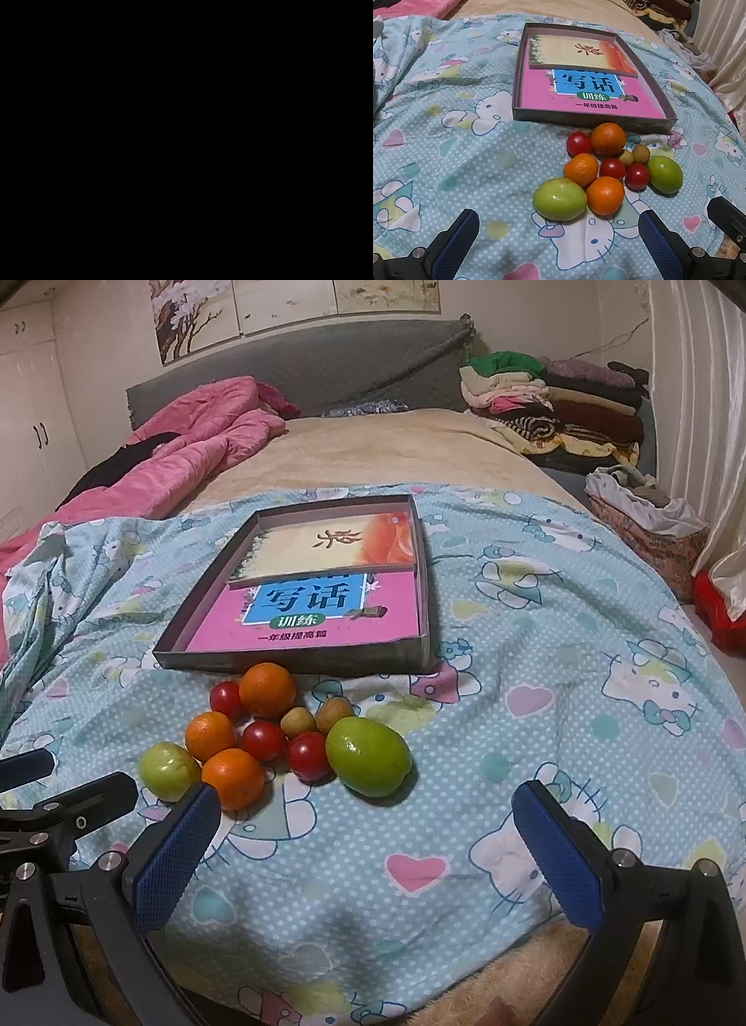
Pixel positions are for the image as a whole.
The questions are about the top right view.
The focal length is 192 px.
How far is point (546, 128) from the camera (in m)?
0.215
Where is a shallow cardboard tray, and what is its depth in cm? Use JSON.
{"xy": [589, 122], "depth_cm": 22.0}
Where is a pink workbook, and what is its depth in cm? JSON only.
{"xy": [596, 99], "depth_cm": 27.0}
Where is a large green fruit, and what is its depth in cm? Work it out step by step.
Location: (560, 199)
Edges: (533, 199), (586, 199)
Span in the image = 586 − 533 = 53 px
Actual span ≈ 4.9 cm
Depth = focal length × actual span ÷ span in the image = 192 × 4.9 ÷ 53 = 17.8 cm
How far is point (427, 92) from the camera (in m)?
0.231
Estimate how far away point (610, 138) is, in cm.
20.6
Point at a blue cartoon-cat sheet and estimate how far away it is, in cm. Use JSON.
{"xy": [447, 142], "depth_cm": 19.4}
